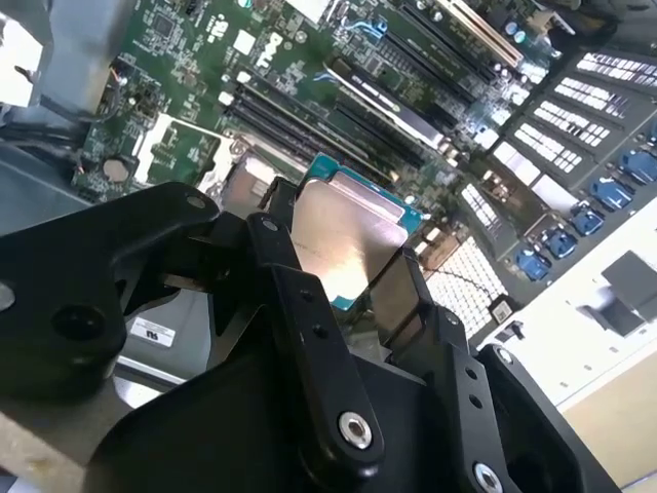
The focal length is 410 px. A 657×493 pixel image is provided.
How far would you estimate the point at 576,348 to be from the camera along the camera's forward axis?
51.5 centimetres

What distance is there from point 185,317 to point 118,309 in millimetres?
275

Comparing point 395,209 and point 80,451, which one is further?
point 395,209

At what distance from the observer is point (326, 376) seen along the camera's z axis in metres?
0.07

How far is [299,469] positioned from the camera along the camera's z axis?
0.06m

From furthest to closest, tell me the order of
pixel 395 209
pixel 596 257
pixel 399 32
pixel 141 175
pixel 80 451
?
1. pixel 141 175
2. pixel 399 32
3. pixel 596 257
4. pixel 395 209
5. pixel 80 451

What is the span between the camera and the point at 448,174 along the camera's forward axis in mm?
356

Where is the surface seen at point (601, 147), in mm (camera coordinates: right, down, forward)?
(166, -60, 244)

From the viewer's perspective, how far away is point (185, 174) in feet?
1.15

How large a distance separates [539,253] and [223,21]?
0.893ft

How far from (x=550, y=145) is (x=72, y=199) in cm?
38.6

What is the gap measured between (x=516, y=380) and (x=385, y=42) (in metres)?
0.27

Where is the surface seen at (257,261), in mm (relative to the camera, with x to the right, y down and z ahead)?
(-16, 4, 95)

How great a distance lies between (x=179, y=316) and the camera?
0.32 meters

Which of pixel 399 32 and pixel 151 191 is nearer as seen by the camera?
pixel 151 191

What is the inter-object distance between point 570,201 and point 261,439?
0.836ft

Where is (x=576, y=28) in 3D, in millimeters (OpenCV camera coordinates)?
(160, -140, 259)

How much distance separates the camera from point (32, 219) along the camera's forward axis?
31.1cm

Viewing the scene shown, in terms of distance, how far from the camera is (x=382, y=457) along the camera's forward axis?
0.06m

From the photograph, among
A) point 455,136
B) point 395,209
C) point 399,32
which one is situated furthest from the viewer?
point 455,136

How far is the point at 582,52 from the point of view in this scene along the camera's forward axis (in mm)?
299

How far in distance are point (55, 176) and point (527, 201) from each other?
1.270ft

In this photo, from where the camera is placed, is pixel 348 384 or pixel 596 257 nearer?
pixel 348 384
